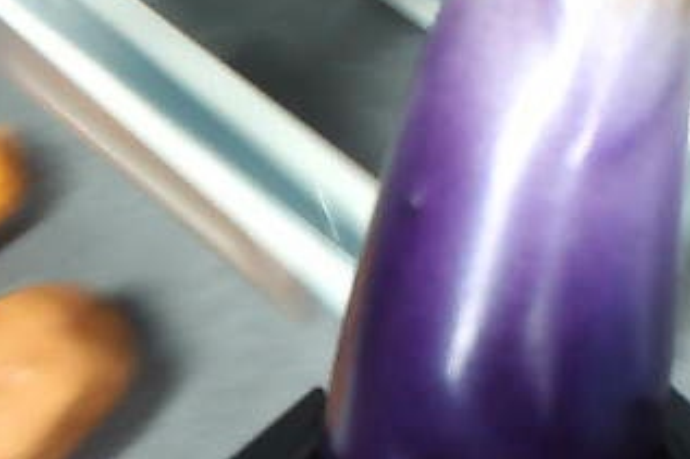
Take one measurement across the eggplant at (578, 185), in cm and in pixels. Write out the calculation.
True size ~ 2.8 cm
Opposite edges: (390, 166), (680, 196)
Apparent size = sqrt((680 - 390)**2 + (196 - 166)**2) = 292 px
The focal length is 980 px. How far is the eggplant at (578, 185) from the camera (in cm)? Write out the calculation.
Depth = focal length * true size / apparent size = 980 * 2.8 / 292 = 9.4 cm
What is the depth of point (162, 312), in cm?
37.7
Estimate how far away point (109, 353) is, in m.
0.339
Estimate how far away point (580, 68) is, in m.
0.090
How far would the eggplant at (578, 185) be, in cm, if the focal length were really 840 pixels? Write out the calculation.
Depth = focal length * true size / apparent size = 840 * 2.8 / 292 = 8.1 cm
